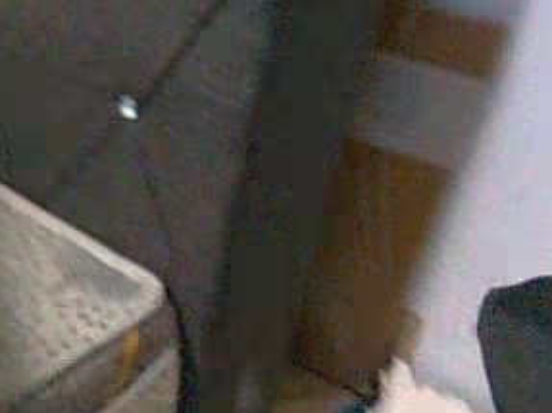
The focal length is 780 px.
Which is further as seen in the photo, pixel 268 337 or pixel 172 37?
pixel 268 337

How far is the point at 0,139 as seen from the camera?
0.82 metres

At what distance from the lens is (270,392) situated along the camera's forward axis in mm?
953

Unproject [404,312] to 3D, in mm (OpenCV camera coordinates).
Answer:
(175, 148, 1106)

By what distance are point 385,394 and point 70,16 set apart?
668 mm

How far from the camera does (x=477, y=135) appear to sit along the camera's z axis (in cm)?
100.4

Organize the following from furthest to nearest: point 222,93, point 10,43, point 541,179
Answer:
point 541,179
point 10,43
point 222,93

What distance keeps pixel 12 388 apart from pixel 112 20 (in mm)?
327

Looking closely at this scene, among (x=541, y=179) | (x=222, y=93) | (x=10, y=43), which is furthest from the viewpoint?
(x=541, y=179)

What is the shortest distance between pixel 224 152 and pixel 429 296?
53.1 centimetres

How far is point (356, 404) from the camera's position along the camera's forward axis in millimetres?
1079

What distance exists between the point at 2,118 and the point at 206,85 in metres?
0.27

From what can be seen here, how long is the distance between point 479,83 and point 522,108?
0.06 metres

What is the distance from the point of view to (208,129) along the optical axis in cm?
66.7

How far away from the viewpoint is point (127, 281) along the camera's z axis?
2.406 ft

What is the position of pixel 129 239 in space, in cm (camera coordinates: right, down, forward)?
(-14.4, 3.3, 75.9)

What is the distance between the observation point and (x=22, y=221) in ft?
2.58

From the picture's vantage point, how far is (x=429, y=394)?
1111 millimetres

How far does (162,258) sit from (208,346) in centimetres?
10.0

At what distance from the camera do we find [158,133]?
69.8cm

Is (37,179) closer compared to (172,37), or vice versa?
(172,37)

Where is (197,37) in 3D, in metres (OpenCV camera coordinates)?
(-0.065, -0.136, 0.644)
